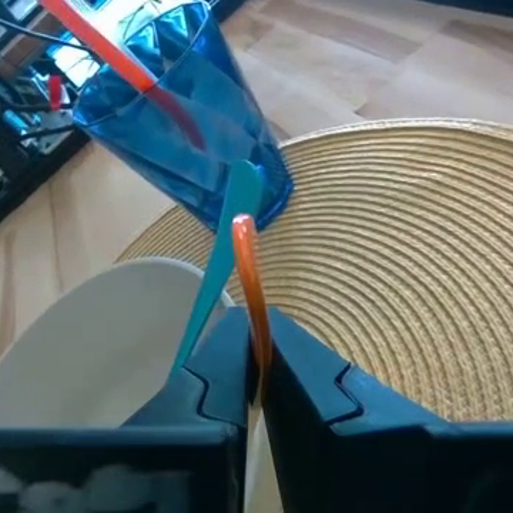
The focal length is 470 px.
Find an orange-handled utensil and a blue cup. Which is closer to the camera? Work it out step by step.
Orange-handled utensil: pixel (245, 237), depth ≈ 7.9 cm
Blue cup: pixel (180, 148), depth ≈ 23.1 cm
Depths: 7.9 < 23.1
Closer to the camera: orange-handled utensil
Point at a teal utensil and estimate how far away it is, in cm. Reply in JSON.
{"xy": [245, 183], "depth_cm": 16.8}
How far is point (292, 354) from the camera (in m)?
0.080
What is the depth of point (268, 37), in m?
0.432
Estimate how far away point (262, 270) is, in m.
0.264
